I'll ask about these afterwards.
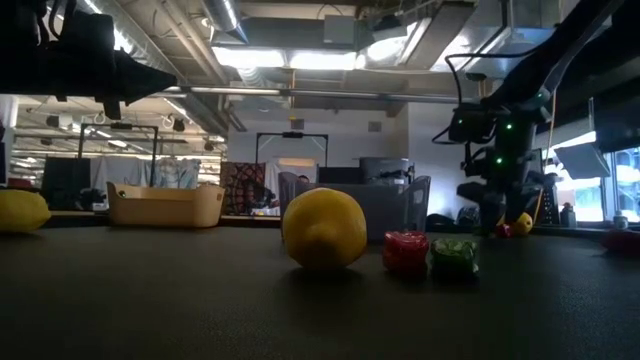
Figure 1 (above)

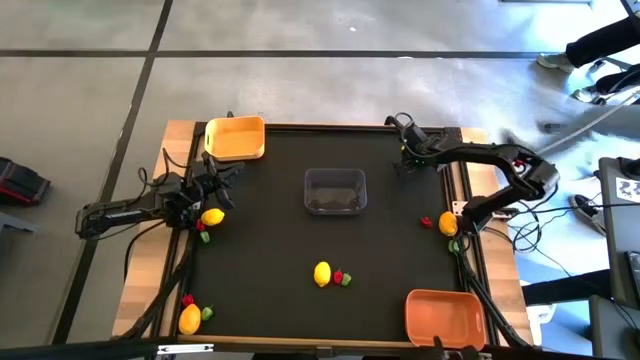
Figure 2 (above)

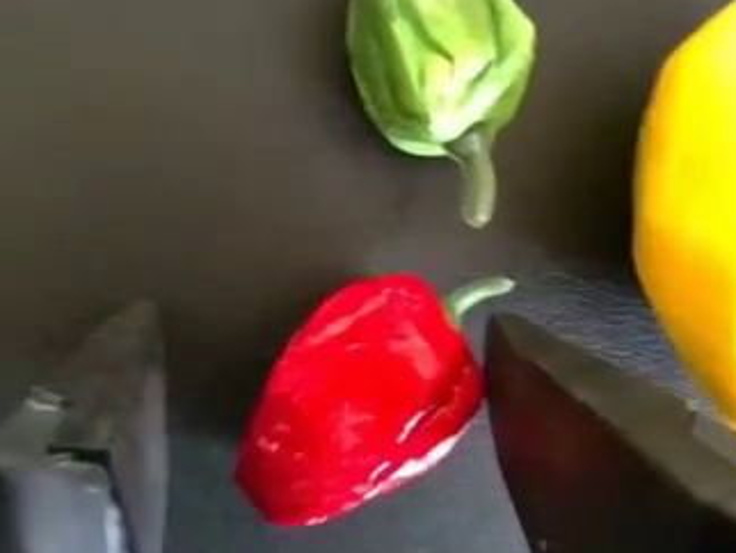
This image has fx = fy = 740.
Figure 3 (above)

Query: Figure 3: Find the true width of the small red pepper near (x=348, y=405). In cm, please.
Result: Approximately 2.6 cm
